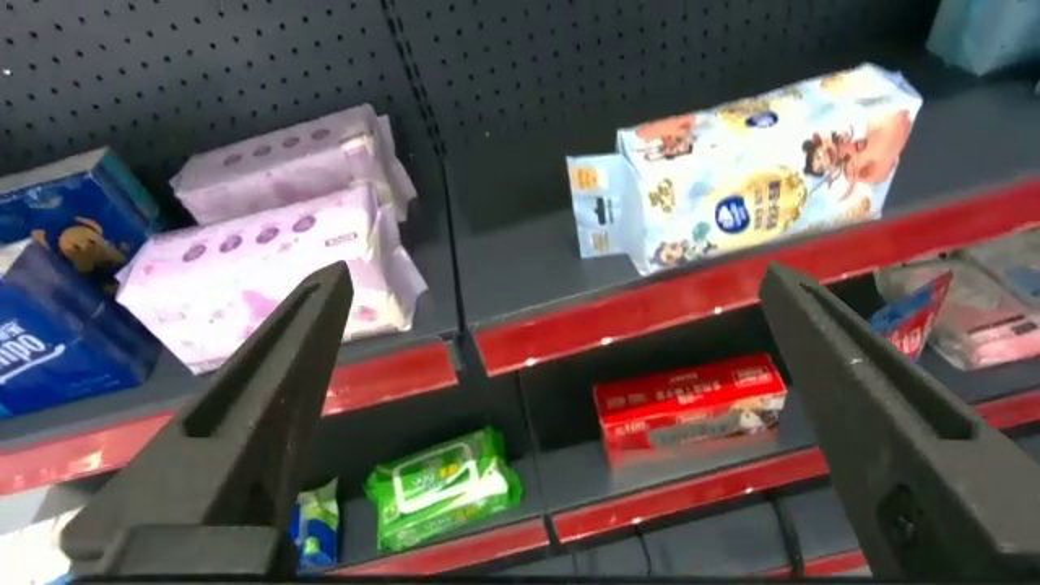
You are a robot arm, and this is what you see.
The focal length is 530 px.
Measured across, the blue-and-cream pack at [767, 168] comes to 113 millimetres.
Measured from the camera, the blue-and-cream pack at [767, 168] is 385 millimetres away.
